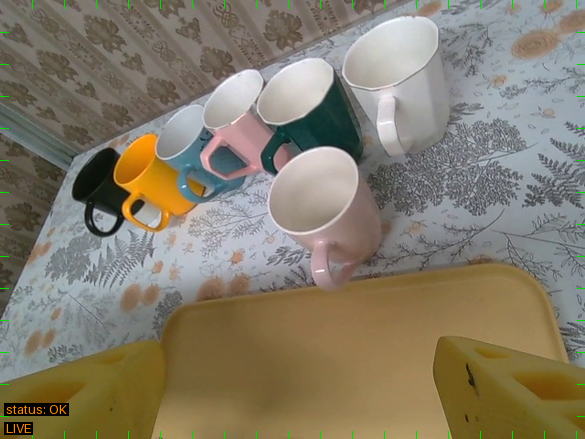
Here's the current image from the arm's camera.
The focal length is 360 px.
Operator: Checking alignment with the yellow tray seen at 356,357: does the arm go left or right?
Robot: right
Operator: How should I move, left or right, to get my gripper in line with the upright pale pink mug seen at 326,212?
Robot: right
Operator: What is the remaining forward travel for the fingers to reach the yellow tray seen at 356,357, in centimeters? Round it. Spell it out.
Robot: sixteen centimetres
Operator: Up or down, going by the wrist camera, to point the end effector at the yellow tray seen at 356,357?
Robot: down
